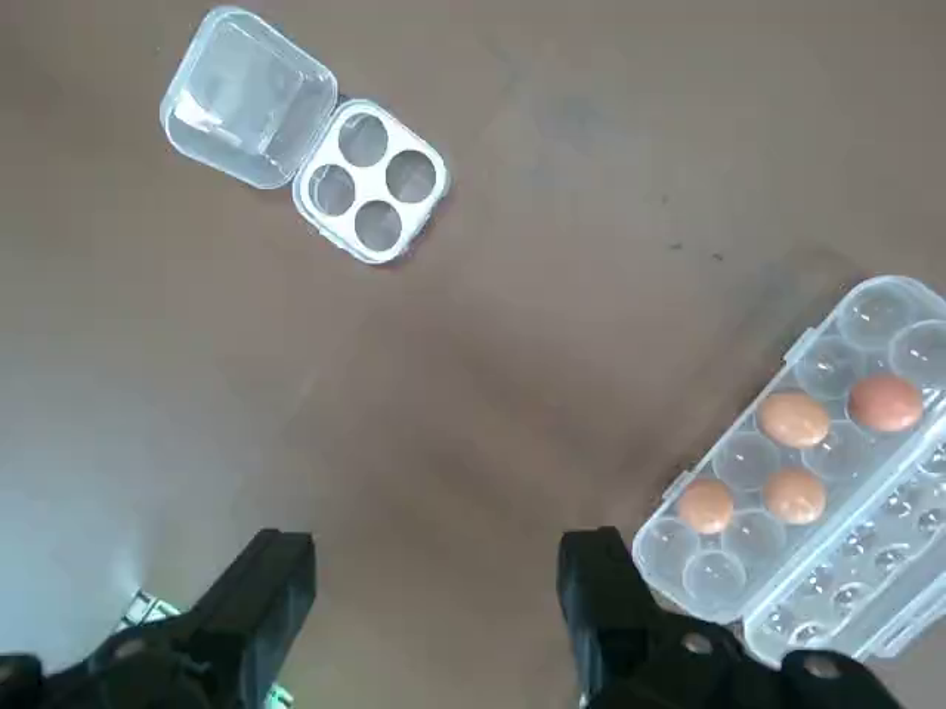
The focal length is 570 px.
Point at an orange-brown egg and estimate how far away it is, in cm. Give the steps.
Pixel: (704, 505)
Opposite edges: (690, 526), (724, 485)
Apparent size = sqrt((724 - 690)^2 + (526 - 485)^2) = 53 px
Actual size ≈ 4.2 cm
Distance from the camera = focal length * actual size / apparent size = 570 * 4.2 / 53 = 45.2 cm
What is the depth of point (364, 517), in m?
0.537
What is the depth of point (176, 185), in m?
0.498
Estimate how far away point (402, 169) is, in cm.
45.6
